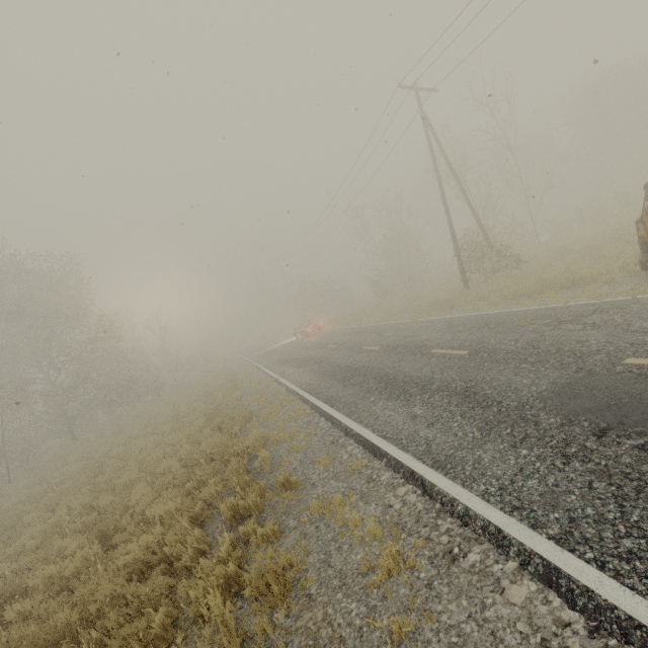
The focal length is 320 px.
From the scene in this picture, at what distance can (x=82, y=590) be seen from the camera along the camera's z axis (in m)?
4.81

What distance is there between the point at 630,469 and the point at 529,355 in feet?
12.2

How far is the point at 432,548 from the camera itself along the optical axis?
369 cm

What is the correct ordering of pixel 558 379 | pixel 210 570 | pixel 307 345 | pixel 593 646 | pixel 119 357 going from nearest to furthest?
pixel 593 646 → pixel 210 570 → pixel 558 379 → pixel 307 345 → pixel 119 357

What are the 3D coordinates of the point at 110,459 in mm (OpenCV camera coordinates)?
(-9410, 5968, 14305)

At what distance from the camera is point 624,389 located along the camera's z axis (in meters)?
4.54

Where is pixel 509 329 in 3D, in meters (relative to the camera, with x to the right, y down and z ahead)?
(5.13, 0.15, 8.95)

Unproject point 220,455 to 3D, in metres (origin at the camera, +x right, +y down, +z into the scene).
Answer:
(-2.79, 3.52, 8.70)

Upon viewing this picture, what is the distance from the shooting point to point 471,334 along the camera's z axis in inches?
391

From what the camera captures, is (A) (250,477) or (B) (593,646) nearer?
(B) (593,646)

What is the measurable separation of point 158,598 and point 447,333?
9983 millimetres

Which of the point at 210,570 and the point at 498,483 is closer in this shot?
the point at 498,483

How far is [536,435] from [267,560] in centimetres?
382

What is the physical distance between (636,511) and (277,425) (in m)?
8.40

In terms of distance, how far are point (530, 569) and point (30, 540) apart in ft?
36.9

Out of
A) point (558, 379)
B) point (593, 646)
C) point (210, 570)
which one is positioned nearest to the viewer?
point (593, 646)

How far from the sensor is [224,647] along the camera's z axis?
3592 millimetres

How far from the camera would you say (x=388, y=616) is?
125 inches

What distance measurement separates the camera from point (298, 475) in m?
6.56

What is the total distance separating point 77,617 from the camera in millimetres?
4445

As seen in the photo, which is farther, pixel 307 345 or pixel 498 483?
pixel 307 345
